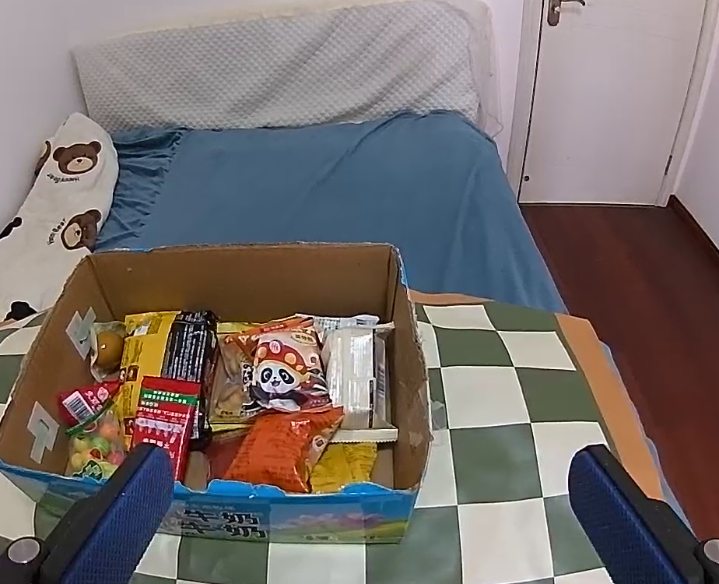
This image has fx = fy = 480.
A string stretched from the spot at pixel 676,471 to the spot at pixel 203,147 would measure 179.2cm.
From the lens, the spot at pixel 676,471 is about 107.0cm away.
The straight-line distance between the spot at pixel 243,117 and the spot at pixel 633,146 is 161.9cm.
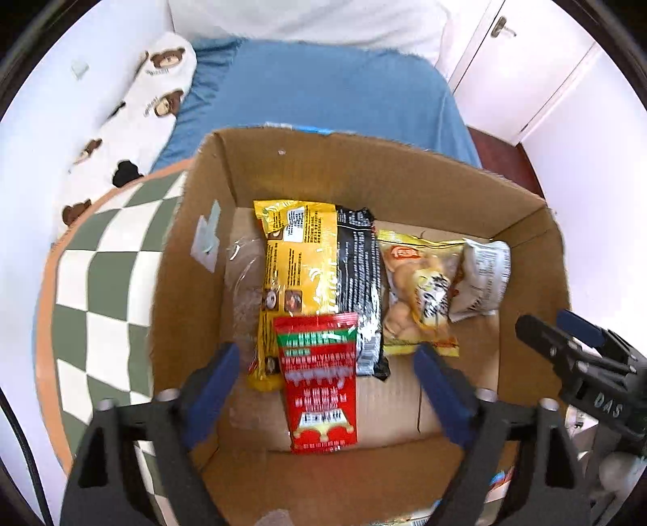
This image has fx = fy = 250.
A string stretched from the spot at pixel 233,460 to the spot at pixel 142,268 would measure 19.6cm.
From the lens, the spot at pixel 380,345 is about 19.8cm away.
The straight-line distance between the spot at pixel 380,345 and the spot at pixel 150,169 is 85.2cm.
